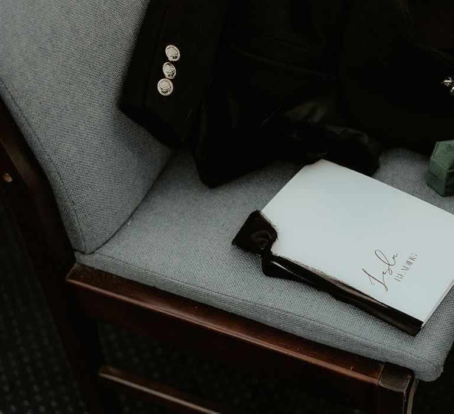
From the camera, how far is the black fabric wrap @ (294, 271)? Give it in mm. Return JSON.
Answer: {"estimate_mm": 886}
